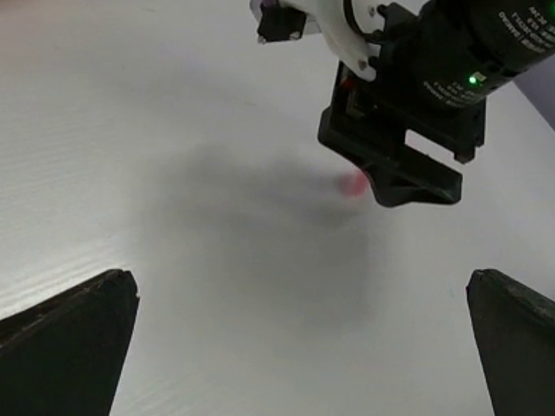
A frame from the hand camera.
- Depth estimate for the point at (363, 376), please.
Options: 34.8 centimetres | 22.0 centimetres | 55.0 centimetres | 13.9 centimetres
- 34.8 centimetres
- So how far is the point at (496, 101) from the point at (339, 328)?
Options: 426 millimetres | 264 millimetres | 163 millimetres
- 426 millimetres
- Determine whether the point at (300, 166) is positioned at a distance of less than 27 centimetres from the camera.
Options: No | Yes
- No
